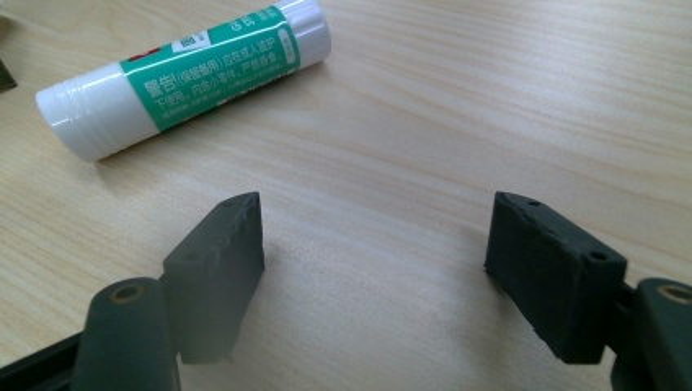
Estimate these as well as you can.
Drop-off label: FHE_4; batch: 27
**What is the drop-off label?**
It is FHE_4.

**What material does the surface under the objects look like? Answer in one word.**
Wood

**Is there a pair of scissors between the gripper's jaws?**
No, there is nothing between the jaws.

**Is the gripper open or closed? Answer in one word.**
Open

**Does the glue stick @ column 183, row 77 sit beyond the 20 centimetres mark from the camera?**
Nope

